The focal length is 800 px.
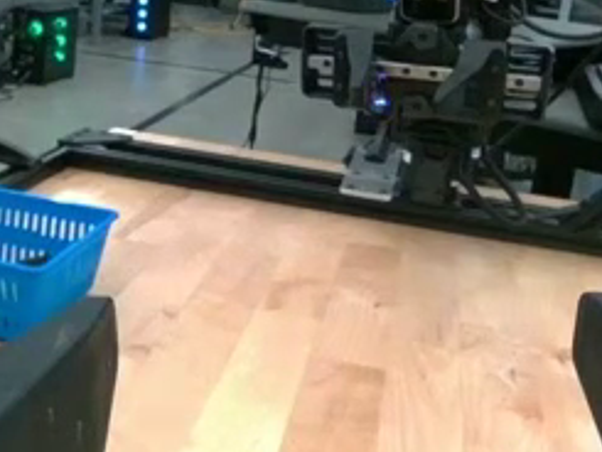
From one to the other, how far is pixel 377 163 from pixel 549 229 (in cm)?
18.8

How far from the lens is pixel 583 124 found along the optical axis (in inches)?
38.47

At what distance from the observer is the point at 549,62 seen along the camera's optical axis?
0.549m

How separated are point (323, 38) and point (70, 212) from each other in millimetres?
230

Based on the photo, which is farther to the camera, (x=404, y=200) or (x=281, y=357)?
(x=404, y=200)

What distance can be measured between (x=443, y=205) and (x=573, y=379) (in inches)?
11.04

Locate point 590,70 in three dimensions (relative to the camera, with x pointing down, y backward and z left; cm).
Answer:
(-22.6, -115.3, -41.8)

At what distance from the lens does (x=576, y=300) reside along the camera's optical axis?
634mm

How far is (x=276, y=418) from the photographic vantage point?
435mm

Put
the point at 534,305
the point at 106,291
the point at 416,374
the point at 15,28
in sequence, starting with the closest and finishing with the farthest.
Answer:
the point at 416,374, the point at 106,291, the point at 534,305, the point at 15,28

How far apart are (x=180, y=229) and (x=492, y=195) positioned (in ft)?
1.109

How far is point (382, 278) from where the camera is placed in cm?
63.0

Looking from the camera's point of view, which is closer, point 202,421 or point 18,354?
point 18,354

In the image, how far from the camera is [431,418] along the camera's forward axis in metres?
0.454

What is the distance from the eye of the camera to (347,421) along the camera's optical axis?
17.37 inches

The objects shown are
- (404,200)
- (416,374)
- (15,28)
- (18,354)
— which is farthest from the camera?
(15,28)

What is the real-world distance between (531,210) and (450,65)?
26.6cm

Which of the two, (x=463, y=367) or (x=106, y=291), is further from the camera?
(x=106, y=291)

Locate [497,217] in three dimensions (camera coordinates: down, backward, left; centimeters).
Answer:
(-0.9, -74.0, -18.0)

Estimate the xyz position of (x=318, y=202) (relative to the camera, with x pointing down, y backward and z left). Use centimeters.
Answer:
(-2.3, -77.4, -1.6)

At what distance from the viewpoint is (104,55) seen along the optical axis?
4.954 m

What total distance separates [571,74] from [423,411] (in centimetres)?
84.6

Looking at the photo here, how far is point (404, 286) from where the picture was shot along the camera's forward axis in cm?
62.5
